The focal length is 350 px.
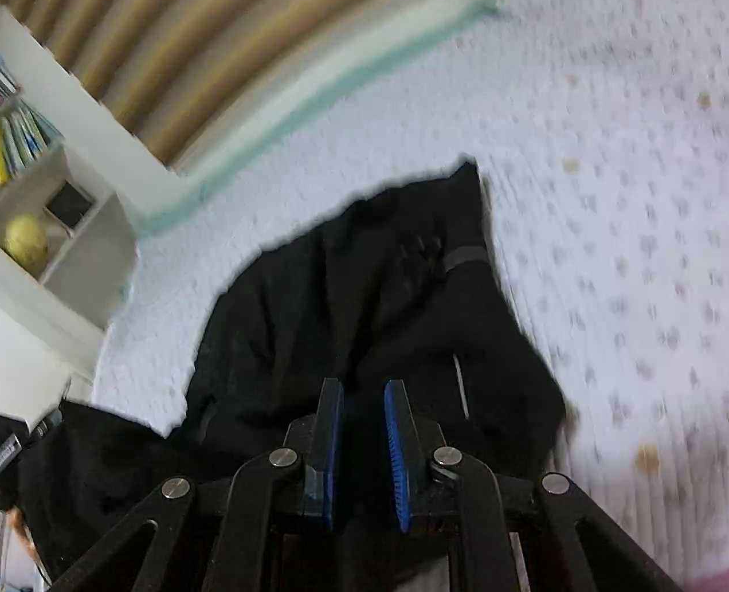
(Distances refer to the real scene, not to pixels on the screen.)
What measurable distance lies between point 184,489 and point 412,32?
1078mm

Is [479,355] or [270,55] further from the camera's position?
[270,55]

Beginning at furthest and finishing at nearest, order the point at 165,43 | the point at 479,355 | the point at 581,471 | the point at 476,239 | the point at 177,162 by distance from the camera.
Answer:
1. the point at 177,162
2. the point at 165,43
3. the point at 476,239
4. the point at 479,355
5. the point at 581,471

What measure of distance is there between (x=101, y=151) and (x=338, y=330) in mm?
1388

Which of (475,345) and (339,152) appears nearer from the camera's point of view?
(475,345)

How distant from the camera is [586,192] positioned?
299 millimetres

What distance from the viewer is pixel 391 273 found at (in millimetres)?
344

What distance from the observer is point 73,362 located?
35.72 inches

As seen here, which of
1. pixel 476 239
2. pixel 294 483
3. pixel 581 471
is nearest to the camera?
pixel 294 483

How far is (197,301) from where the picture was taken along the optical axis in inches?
29.44

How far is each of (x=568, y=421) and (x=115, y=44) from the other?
1.403 meters

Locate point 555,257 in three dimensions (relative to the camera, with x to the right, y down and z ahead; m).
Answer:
(0.174, -0.035, 0.288)

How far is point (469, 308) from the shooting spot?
290 millimetres

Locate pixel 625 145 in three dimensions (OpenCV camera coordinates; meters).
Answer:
(0.296, -0.171, 0.292)

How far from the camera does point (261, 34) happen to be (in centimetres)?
76.2

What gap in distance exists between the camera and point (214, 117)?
3.193 feet

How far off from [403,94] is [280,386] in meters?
0.703

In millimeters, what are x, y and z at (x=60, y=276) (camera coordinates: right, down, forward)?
(-1111, -76, 933)

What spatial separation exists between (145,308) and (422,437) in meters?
1.225

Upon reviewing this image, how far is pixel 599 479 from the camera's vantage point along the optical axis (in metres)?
0.168

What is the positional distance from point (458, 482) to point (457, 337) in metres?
0.224

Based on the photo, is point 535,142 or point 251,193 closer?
point 535,142

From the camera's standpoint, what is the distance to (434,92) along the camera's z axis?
2.120 feet
